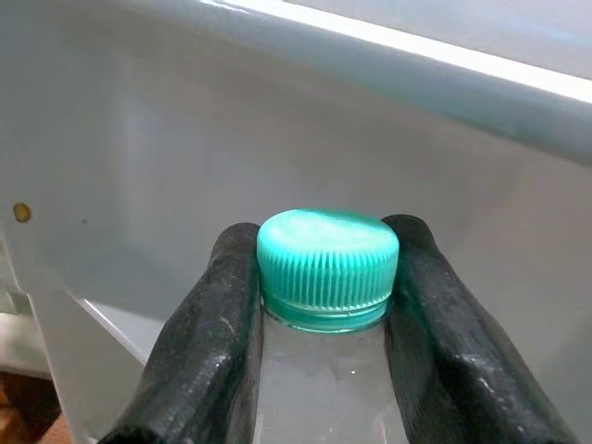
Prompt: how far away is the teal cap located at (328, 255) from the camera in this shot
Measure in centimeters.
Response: 6.8

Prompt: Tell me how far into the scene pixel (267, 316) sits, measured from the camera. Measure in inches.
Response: 3.0

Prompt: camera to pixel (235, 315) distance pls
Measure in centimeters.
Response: 6.1

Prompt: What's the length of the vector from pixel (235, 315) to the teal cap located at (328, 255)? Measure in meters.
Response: 0.020

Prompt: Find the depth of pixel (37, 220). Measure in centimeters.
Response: 26.2

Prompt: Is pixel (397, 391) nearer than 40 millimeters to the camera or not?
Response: No.

